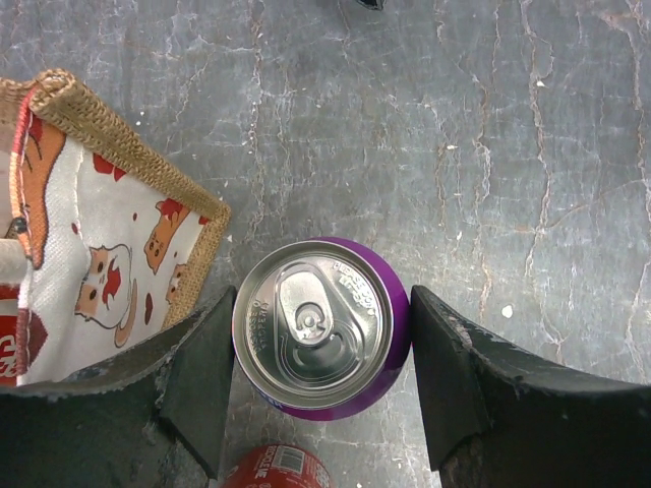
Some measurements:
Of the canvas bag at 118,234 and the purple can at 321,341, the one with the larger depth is the canvas bag.
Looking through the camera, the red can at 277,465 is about 19 cm away.
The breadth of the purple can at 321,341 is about 6 cm.
